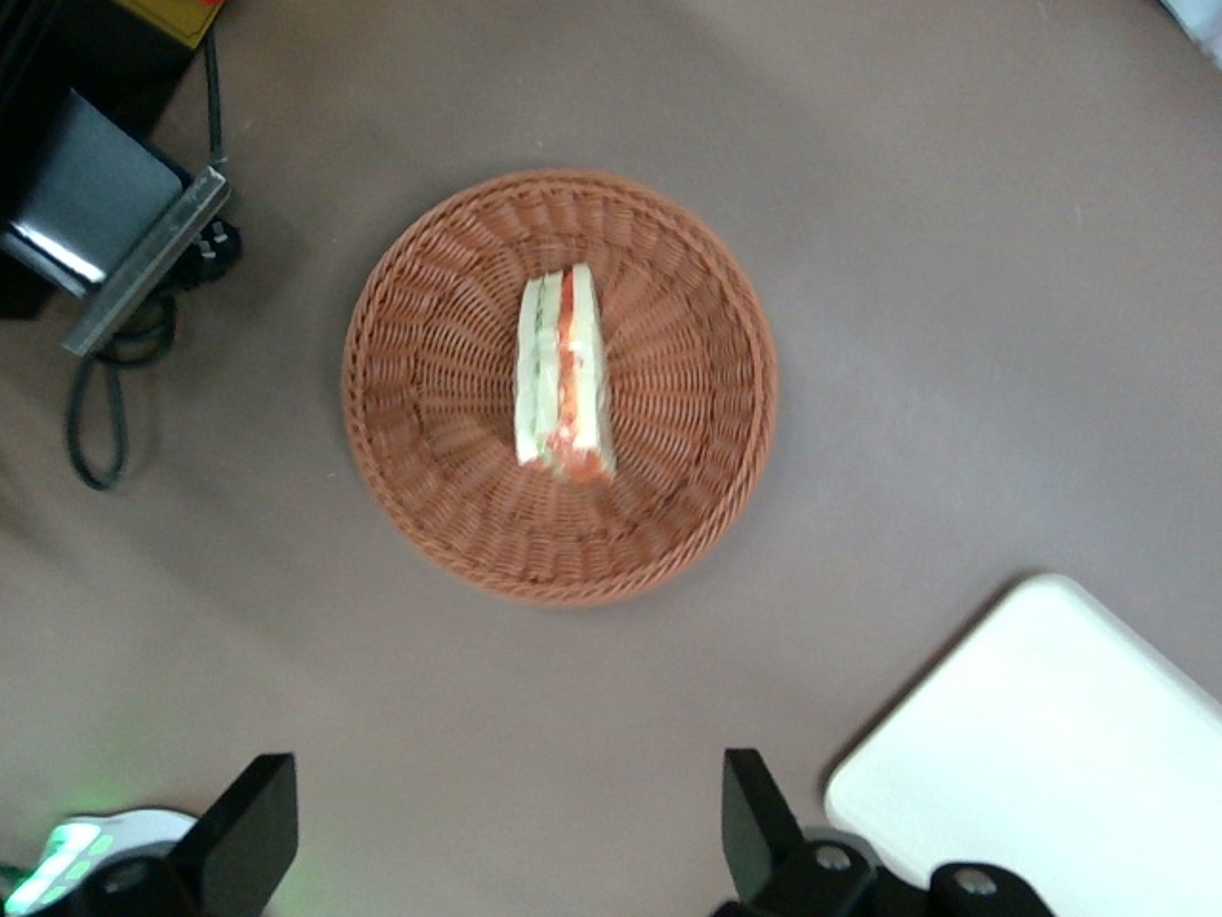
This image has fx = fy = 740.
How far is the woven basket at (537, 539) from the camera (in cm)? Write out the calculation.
Physical span ≈ 29.3 cm
Edges: (560, 170), (560, 604)
Span in the image = 604 − 170 = 434 px
Distance = focal length × physical span / span in the image = 740 × 29.3 / 434 = 50.0 cm
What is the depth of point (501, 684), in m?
0.599
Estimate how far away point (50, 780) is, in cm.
62.1
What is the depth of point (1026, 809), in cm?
60.5
